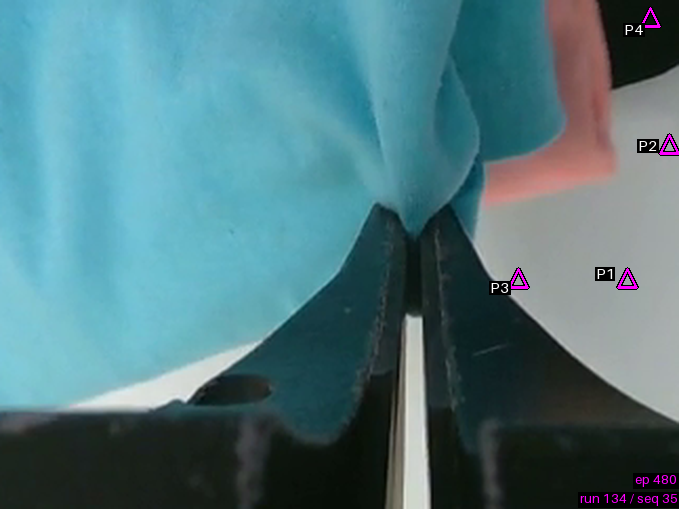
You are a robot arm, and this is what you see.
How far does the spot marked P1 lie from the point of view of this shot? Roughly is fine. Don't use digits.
Twenty-six centimetres
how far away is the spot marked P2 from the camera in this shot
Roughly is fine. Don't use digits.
Twenty-five centimetres
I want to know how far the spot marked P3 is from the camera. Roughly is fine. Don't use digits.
Twenty-eight centimetres
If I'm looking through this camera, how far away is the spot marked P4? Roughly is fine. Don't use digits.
Twenty-three centimetres
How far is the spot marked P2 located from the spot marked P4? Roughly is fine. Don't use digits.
Four centimetres
